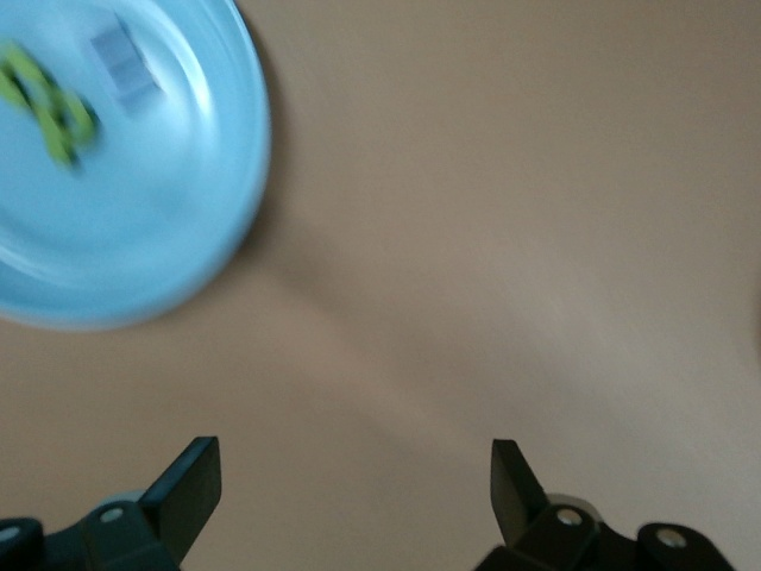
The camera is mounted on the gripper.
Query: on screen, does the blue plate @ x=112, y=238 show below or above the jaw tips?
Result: above
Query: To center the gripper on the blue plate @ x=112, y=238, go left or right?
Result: left
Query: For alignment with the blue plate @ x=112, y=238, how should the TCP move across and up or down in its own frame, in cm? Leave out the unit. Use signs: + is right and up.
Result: -13.2, 8.3
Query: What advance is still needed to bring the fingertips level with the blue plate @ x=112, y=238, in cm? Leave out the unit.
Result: 8.3
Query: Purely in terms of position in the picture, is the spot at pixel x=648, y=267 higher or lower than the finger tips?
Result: higher
